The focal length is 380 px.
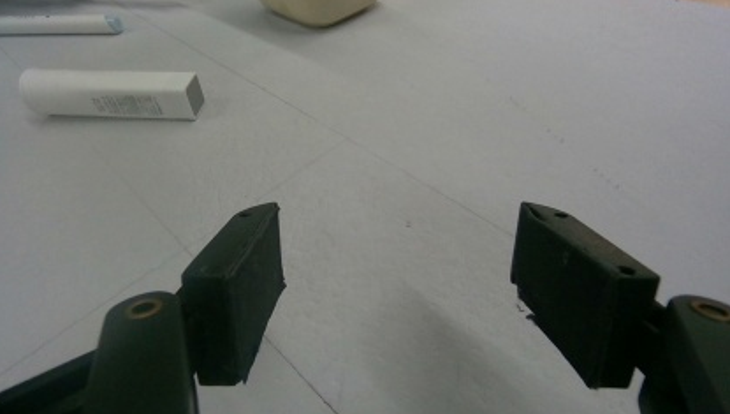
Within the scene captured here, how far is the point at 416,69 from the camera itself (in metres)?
0.239

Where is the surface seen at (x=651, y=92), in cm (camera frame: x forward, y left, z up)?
(22.0, -16.6, 6.6)

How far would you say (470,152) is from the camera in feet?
0.616

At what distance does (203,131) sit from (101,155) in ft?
0.166

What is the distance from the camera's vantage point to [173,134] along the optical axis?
0.201 meters

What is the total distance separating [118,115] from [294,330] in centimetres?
16.1

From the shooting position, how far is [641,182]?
0.173 m

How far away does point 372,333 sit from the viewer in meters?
0.129

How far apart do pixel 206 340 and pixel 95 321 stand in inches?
3.67

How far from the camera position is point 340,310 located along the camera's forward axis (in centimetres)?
13.4

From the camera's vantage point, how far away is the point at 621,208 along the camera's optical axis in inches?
6.43

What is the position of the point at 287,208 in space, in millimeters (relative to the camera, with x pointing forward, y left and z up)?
(166, 33, -1)

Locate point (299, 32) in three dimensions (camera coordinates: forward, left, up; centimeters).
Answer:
(27.6, 4.7, 12.6)

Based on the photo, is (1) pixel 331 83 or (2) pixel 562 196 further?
(1) pixel 331 83

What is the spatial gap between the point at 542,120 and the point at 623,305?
0.159 metres

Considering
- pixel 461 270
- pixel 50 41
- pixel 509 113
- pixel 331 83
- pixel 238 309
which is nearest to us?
pixel 238 309

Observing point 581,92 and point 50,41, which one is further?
point 50,41

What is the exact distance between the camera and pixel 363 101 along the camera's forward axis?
21.8cm

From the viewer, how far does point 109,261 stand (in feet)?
0.491

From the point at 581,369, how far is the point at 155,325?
7.8 centimetres

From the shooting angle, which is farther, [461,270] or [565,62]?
[565,62]

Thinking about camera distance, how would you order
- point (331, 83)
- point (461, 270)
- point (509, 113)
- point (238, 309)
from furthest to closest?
1. point (331, 83)
2. point (509, 113)
3. point (461, 270)
4. point (238, 309)

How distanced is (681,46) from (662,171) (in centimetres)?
13.9
